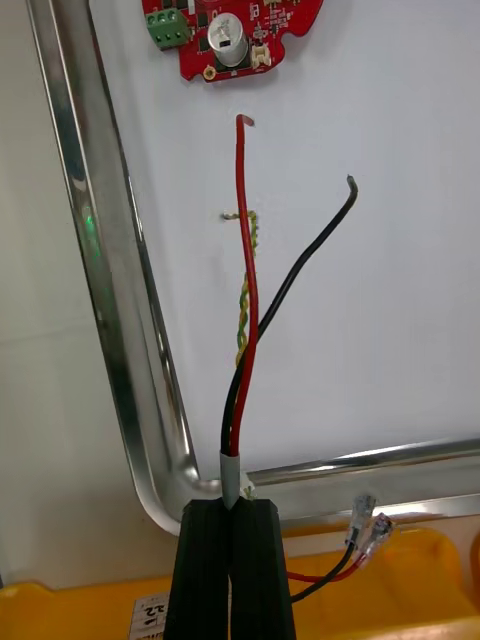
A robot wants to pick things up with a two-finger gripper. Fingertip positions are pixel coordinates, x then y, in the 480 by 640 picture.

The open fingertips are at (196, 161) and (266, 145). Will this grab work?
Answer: No

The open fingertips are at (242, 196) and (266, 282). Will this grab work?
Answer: Yes

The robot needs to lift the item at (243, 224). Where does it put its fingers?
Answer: [[208, 227], [289, 259]]

